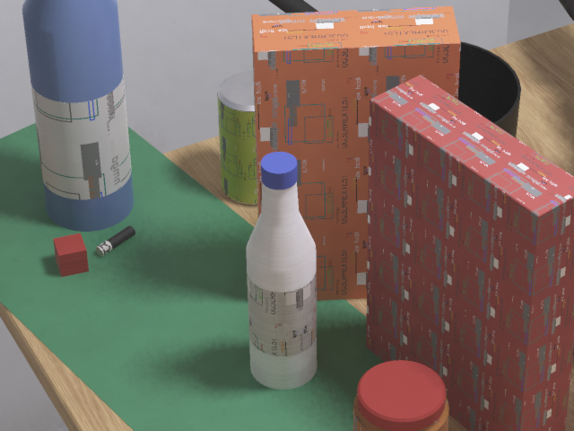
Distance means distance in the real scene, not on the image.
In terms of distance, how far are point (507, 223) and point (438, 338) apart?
0.614 ft

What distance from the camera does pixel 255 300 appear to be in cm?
166.8

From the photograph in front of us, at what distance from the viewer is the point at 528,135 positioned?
201.0 centimetres

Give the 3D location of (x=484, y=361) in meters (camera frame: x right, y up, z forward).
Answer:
(0.165, -0.121, 1.609)

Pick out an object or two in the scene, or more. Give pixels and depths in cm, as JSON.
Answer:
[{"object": "bottle", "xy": [282, 282], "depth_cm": 164.1}, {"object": "cube", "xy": [71, 255], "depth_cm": 183.2}]

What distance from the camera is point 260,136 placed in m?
1.688

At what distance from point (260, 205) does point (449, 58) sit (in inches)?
8.78

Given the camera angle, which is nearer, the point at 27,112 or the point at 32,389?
the point at 27,112

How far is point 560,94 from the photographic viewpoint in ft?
6.774

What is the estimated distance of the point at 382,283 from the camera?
1.691 metres

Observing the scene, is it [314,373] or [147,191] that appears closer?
[314,373]

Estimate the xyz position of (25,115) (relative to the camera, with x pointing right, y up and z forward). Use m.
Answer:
(-0.310, 0.119, 2.295)

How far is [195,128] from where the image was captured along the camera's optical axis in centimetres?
243.2

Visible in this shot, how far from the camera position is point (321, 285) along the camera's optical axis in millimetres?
1799

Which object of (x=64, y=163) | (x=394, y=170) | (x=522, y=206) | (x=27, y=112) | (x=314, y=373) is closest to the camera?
(x=522, y=206)

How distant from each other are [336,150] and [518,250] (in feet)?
0.836

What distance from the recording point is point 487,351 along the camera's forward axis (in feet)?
5.249

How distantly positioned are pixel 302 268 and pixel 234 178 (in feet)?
0.940
